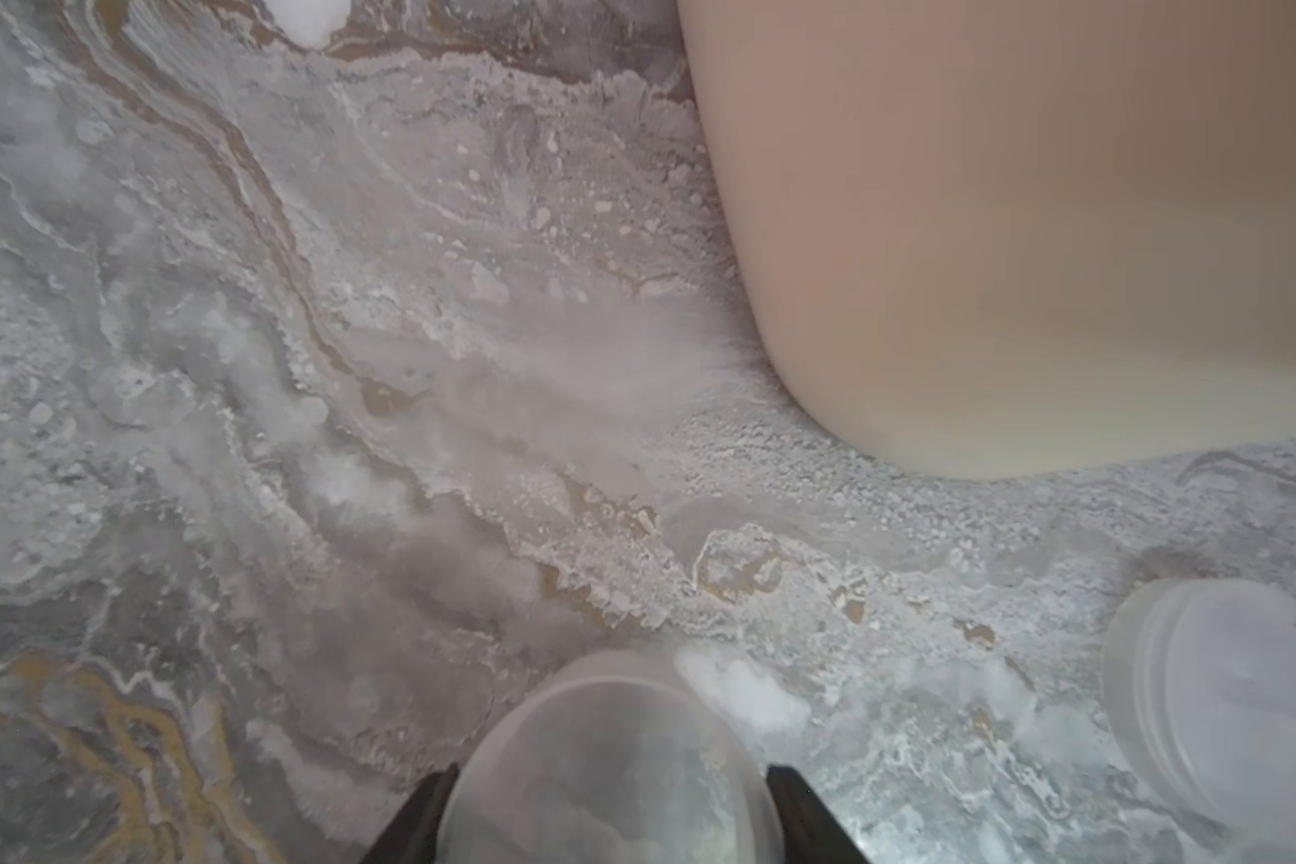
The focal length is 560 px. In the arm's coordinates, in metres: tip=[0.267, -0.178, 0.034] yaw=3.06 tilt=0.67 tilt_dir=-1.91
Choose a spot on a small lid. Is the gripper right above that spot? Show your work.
Small lid: at (1255, 686)
Where the gripper would land: (591, 753)
Error right in the image ≈ 0.180 m
Error up in the image ≈ 0.008 m
Image right, in the arm's axes = (cos(yaw), sin(yaw)) = (cos(3.06), sin(3.06)) = (-0.997, 0.082)
Image up, in the arm's axes = (-sin(yaw), cos(yaw)) = (-0.082, -0.997)
Move = error right × image right + error up × image up = 0.180 × (-0.997, 0.082) + 0.008 × (-0.082, -0.997) = (-0.180, 0.007) m
Goal = tip + move = (0.267, -0.178) + (-0.180, 0.007) = (0.087, -0.171) m
Distance to move = √((-0.180)² + 0.007²) = 0.180 m
Lined up (within 0.02 m)? 0.180 ≥ 0.02, so no
